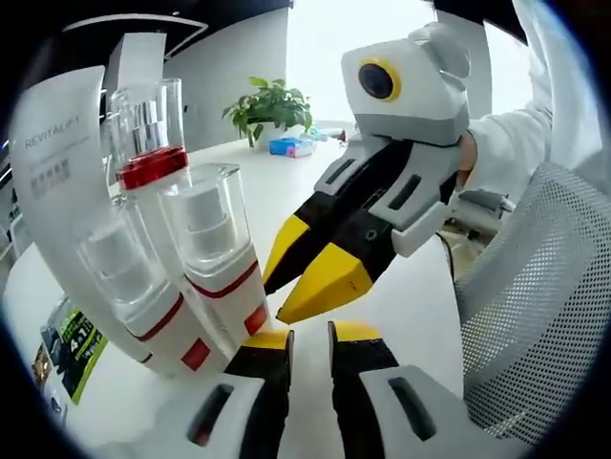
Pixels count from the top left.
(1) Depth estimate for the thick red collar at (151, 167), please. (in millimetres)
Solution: Around 68 millimetres.
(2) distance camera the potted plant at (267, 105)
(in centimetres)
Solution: 68.9 centimetres or so.
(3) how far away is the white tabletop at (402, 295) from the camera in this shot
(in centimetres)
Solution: 16.6 centimetres or so.
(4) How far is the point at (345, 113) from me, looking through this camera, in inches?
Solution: I'd estimate 77.8 inches.
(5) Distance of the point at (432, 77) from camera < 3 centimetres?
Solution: No.
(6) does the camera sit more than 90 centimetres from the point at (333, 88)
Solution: Yes.
